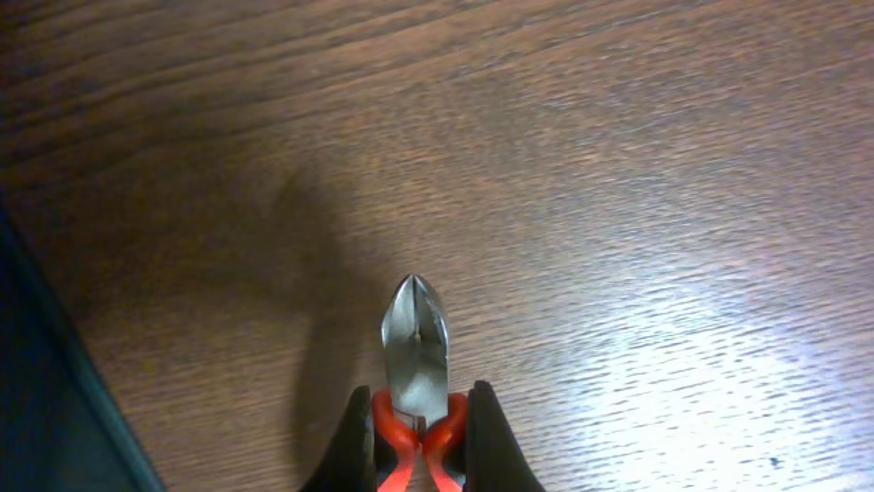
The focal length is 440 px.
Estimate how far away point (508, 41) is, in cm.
10.9
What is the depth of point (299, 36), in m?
0.108
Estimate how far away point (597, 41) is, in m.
0.109
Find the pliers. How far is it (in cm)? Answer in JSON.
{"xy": [417, 416], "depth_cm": 8.5}
